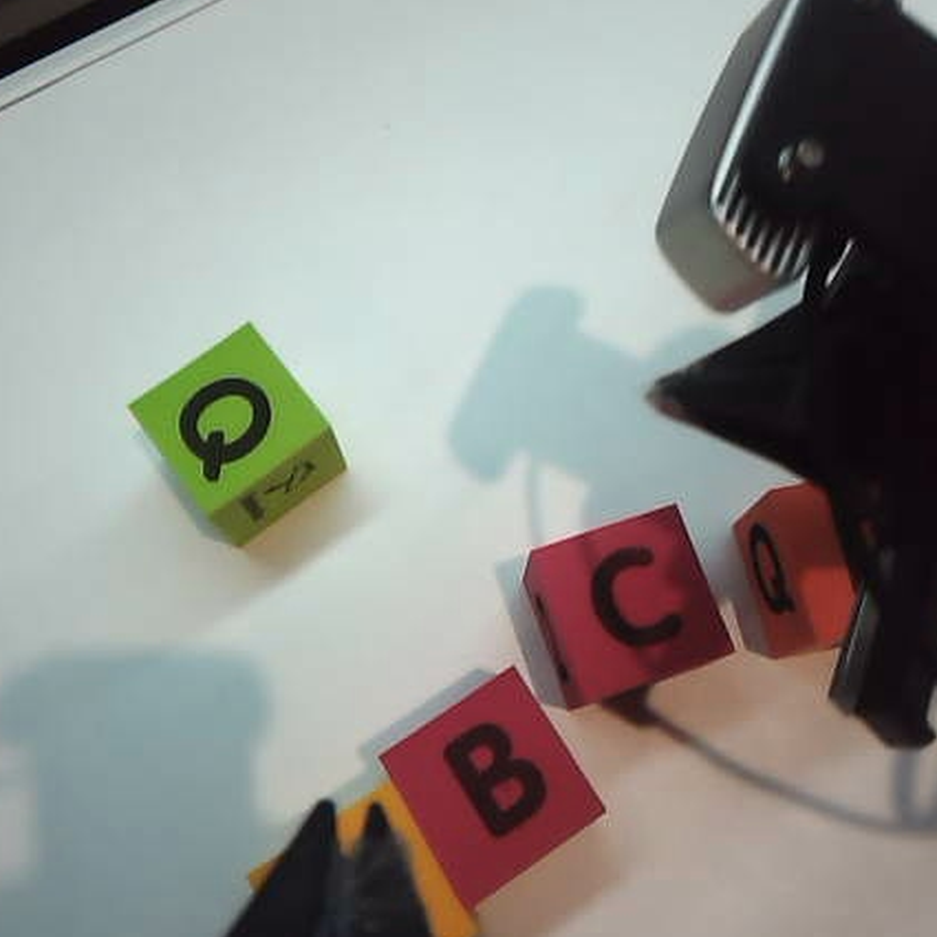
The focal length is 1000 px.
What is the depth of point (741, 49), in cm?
19.8
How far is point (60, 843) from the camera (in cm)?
35.0
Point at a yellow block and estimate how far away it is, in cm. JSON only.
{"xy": [453, 922], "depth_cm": 29.3}
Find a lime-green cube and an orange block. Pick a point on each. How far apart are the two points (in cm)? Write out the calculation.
Lime-green cube: at (241, 433), depth ~ 34.1 cm
Orange block: at (794, 565), depth ~ 32.0 cm
Offset across the image ~ 18.6 cm
Depth offset = 34.1 - 32.0 = 2.1 cm
Straight-line distance = sqrt(offset across the image**2 + depth offset**2) = sqrt(18.6**2 + 2.1**2) = 18.7 cm
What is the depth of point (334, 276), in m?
0.414
